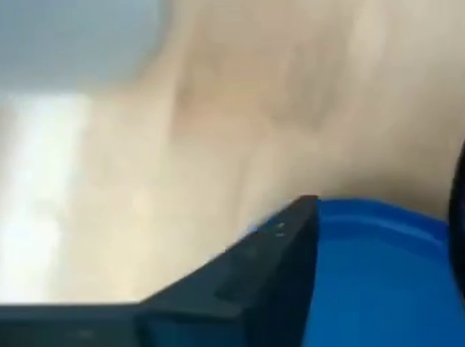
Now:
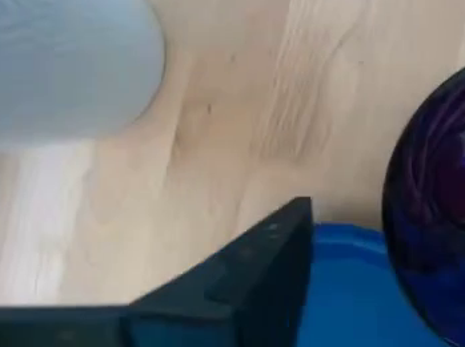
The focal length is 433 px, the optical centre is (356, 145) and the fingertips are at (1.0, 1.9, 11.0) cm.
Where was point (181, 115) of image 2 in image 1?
[185, 71]
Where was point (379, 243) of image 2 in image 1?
[406, 223]
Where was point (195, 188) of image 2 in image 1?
[200, 153]
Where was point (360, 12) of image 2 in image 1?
out of view
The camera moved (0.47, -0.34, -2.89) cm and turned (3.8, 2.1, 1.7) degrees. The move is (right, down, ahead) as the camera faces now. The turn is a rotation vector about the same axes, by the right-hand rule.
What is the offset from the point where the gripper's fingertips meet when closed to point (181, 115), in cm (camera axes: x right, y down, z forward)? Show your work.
In image 1: (185, 71)
Lens distortion: small
Without the rotation = (185, 71) rotated by (-3.8, -2.1, -1.7) degrees = (166, 105)
Parallax in x = 166 - 181 = -15 px
Pixels from centre = 166 - 356 = -190 px
Depth = (focal length * move right - pixels from centre * move ahead) / parallax = (433 * 0.47 - (-190) * (-2.89)) / (-15) = (203.51 - 549.1) / (-15) = -345.59 / (-15) = 23.0 cm
Right of the camera = (x - centre x) * depth / focal length = (181 - 356) * 23.0 / 433 = -9.3 cm
Down from the camera = (y - centre y) * depth / focal length = (115 - 145) * 23.0 / 433 = -1.6 cm
Offset = (right, down, depth) - fingertips = (-9.3, -1.6, 23.0) - (1.0, 1.9, 11.0) = (-10.3, -3.5, 12.0) cm
Between the fingers? no
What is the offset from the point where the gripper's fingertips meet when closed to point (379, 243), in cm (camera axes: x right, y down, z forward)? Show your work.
In image 1: (406, 223)
Lens distortion: small, but there's too little parallax to triangulate reliably
Estimated depth ≈ 20.5 cm
Right of the camera = (x - centre x) * depth / focal length = (379 - 356) * 20.5 / 433 = 1.1 cm
Down from the camera = (y - centre y) * depth / focal length = (243 - 145) * 20.5 / 433 = 4.6 cm
Offset = (right, down, depth) - fingertips = (1.1, 4.6, 20.5) - (1.0, 1.9, 11.0) = (0.1, 2.7, 9.5) cm
Between the fingers? no
